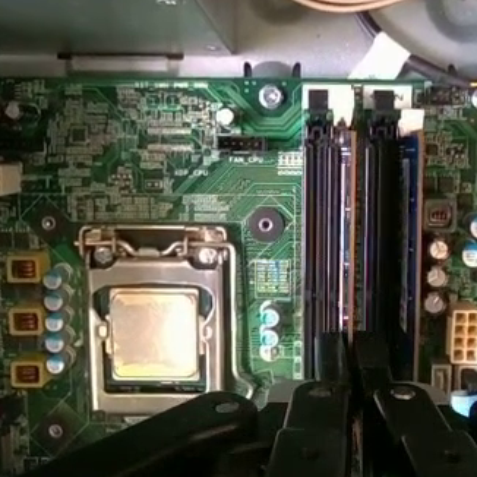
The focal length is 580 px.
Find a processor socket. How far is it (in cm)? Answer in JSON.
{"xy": [152, 344], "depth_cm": 19.8}
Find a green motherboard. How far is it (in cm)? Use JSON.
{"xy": [75, 252], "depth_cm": 19.9}
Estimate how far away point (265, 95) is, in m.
0.195
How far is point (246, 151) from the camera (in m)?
0.196
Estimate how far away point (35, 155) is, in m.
0.197
